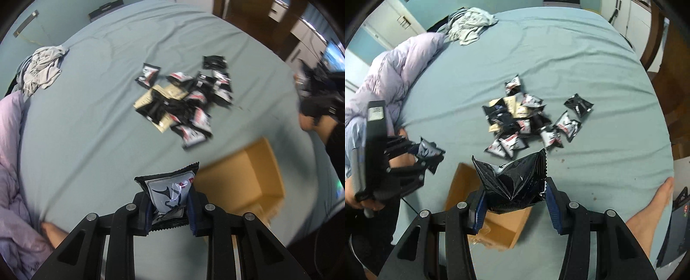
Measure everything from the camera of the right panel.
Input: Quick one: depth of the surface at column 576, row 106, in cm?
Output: 28.6
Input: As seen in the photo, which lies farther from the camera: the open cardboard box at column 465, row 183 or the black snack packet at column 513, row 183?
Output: open cardboard box
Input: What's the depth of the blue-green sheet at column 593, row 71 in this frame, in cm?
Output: 30.9
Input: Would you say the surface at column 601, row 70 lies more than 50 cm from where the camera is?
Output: no
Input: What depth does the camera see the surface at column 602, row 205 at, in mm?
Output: 214
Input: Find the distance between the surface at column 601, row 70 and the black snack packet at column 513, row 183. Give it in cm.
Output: 41.6
